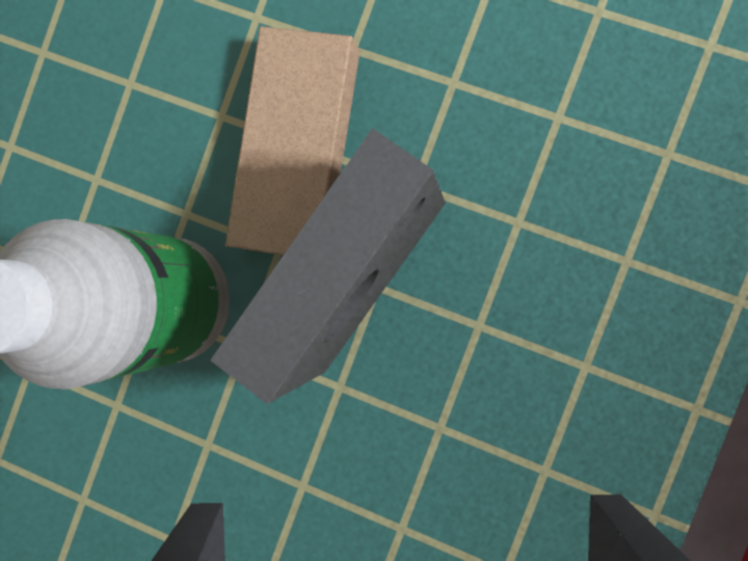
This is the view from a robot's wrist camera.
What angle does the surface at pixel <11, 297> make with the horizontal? Approximately 0 degrees.
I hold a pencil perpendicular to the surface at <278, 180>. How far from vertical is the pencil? Approximately 0 degrees.
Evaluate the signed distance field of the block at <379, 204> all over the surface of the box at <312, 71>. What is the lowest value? Approximately 0.4 centimetres.
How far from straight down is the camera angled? Approximately 9 degrees.
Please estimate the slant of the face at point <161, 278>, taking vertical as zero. Approximately 0 degrees.
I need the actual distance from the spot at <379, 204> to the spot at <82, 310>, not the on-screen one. Approximately 10.7 centimetres.
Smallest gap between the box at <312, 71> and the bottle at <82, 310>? Approximately 1.3 centimetres.
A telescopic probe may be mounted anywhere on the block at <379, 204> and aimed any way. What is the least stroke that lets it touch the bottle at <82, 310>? Approximately 3.0 centimetres.
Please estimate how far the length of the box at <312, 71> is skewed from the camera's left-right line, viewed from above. Approximately 81 degrees.
